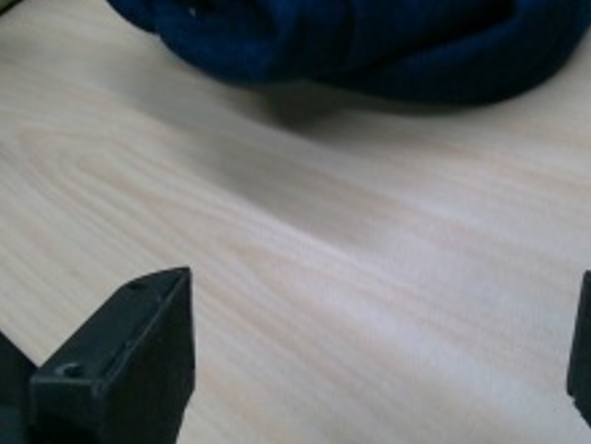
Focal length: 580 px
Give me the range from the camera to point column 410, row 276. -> 16.7 centimeters.
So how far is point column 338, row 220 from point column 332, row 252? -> 1.3 centimeters.
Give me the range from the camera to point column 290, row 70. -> 17.6 centimeters.
